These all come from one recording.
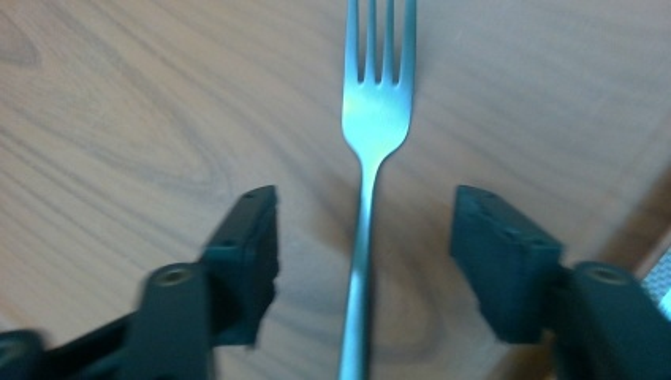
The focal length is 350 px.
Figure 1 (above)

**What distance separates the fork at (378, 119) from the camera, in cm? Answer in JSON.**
{"value_cm": 11.9}

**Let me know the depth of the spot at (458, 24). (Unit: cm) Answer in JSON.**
{"value_cm": 11.5}

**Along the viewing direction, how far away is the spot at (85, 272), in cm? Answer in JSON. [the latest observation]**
{"value_cm": 14.6}

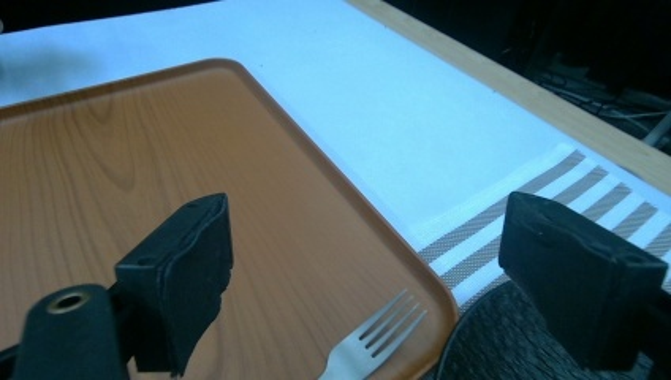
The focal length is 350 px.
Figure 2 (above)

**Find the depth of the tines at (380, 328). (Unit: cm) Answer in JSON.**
{"value_cm": 20.8}

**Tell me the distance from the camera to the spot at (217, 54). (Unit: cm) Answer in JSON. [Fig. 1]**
{"value_cm": 13.2}

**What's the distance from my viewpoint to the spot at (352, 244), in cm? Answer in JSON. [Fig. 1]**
{"value_cm": 12.4}

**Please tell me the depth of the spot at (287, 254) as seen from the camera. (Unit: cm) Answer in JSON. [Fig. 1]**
{"value_cm": 12.9}

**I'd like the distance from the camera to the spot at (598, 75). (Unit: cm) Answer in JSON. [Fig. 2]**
{"value_cm": 171.8}

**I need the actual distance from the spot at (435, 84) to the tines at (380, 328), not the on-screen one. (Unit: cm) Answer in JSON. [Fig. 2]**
{"value_cm": 30.2}

